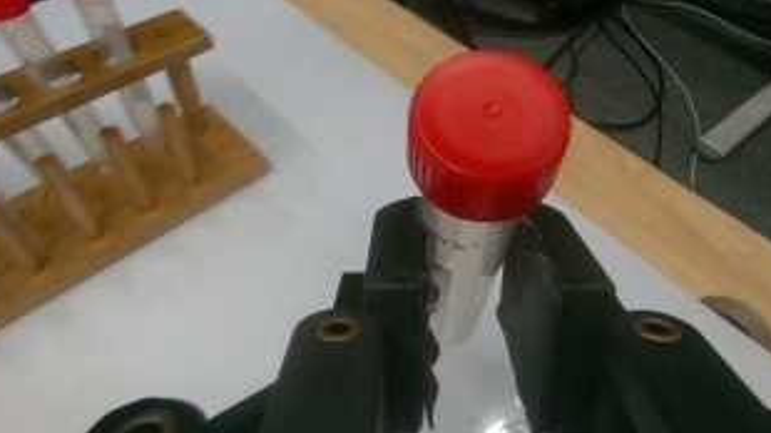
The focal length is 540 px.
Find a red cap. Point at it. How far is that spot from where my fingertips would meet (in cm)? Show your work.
Where the fingertips would meet: pixel (454, 247), depth: about 11.2 cm
Red cap: pixel (488, 108), depth: about 6.1 cm
Forward = object depth - fingertip depth = 6.1 - 11.2 = -5.1 cm
Right of the fingertips: about 0.0 cm
Down from the fingertips: about -1.9 cm
Distance = sqrt(forward^2 + right^2 + down^2) = sqrt((-5.1)^2 + 0.0^2 + (-1.9)^2) = 5.4 cm
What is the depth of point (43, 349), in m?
0.265
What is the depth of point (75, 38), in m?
0.427
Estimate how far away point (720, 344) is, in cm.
28.7
